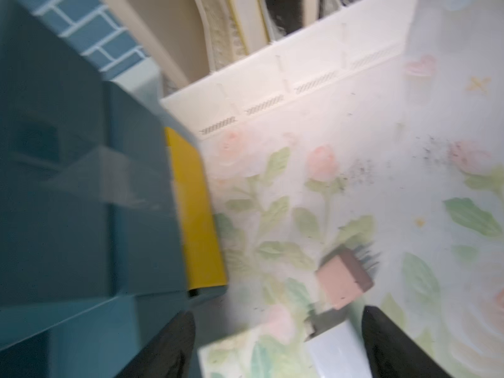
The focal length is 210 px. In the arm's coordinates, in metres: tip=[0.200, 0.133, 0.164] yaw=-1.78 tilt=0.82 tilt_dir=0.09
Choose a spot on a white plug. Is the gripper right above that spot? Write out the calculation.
White plug: at (336, 347)
Where the gripper would land: (315, 287)
Error right in the picture ≈ 0.019 m
Error up in the picture ≈ -0.053 m
Picture right, in the arm's axes = (cos(yaw), sin(yaw)) = (cos(-1.78), sin(-1.78)) = (-0.208, -0.978)
Picture up, in the arm's axes = (-sin(yaw), cos(yaw)) = (0.978, -0.208)
Move = error right · picture right + error up · picture up = 0.019 · (-0.208, -0.978) + (-0.053) · (0.978, -0.208) = (-0.056, -0.008) m
New position = tip + move = (0.200, 0.133) + (-0.056, -0.008) = (0.144, 0.125) m
Length of the move = √((-0.056)² + (-0.008)²) = 0.057 m
Lined up (within 0.02 m)? 0.057 ≥ 0.02, so no
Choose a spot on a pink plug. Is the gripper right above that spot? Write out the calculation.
Pink plug: at (344, 278)
Where the gripper would land: (315, 287)
Error right in the picture ≈ 0.031 m
Error up in the picture ≈ 0.011 m
Picture right, in the arm's axes = (cos(yaw), sin(yaw)) = (cos(-1.78), sin(-1.78)) = (-0.208, -0.978)
Picture up, in the arm's axes = (-sin(yaw), cos(yaw)) = (0.978, -0.208)
Move = error right · picture right + error up · picture up = 0.031 · (-0.208, -0.978) + 0.011 · (0.978, -0.208) = (0.004, -0.033) m
New position = tip + move = (0.200, 0.133) + (0.004, -0.033) = (0.204, 0.100) m
Length of the move = √(0.004² + (-0.033)²) = 0.033 m
Lined up (within 0.02 m)? 0.033 ≥ 0.02, so no
